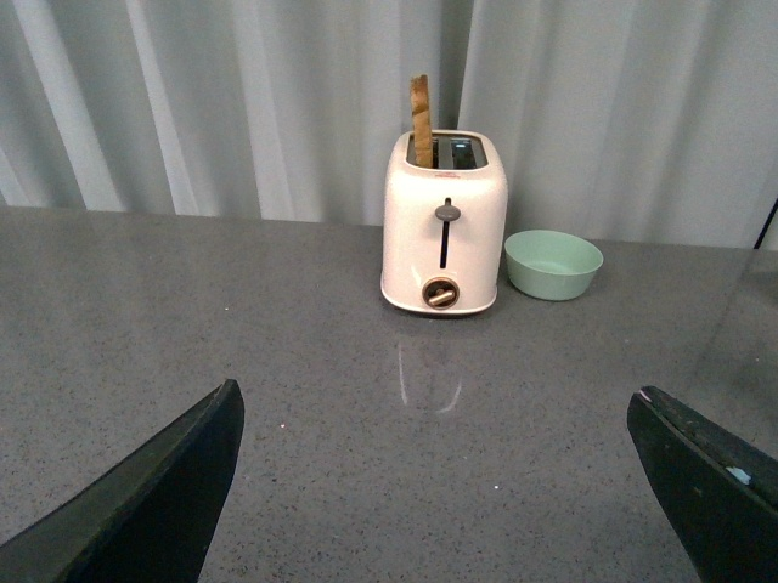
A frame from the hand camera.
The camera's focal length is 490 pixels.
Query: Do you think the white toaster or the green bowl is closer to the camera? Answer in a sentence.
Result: Pretty sure it's the white toaster.
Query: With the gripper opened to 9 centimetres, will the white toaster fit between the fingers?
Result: no
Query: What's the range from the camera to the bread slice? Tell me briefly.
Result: Somewhere near 50.9 centimetres.
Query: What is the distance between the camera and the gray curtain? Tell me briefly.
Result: About 65.6 centimetres from the camera.
